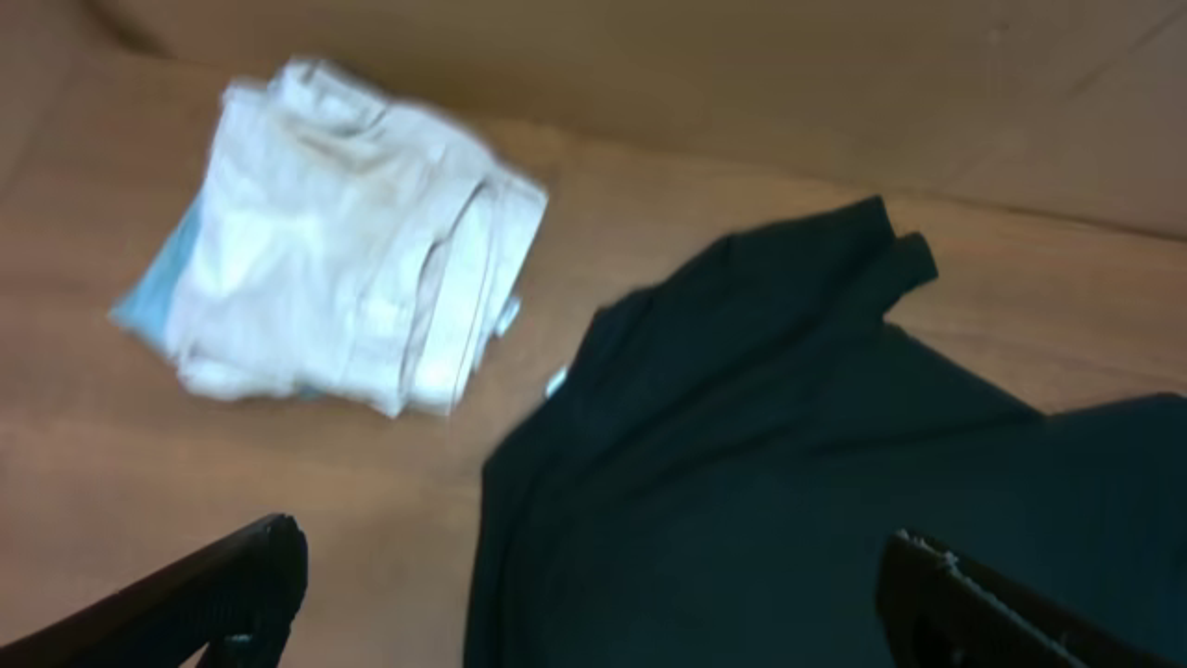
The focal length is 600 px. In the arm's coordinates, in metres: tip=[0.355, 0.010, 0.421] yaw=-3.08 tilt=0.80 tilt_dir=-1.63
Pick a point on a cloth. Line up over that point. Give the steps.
Cloth: at (353, 251)
Spot straight below the gripper: (529, 545)
Error right in the image ≈ -0.154 m
Error up in the image ≈ 0.224 m
Image right, in the arm's axes = (cos(yaw), sin(yaw)) = (cos(-3.08), sin(-3.08)) = (-0.998, -0.062)
Image up, in the arm's axes = (-sin(yaw), cos(yaw)) = (0.062, -0.998)
Move = error right · image right + error up · image up = -0.154 · (-0.998, -0.062) + 0.224 · (0.062, -0.998) = (0.168, -0.214) m
Goal = tip + move = (0.355, 0.010) + (0.168, -0.214) = (0.523, -0.204) m
Length of the move = √(0.168² + (-0.214)²) = 0.272 m
Already lined up (within 0.02 m)? 0.272 ≥ 0.02, so no
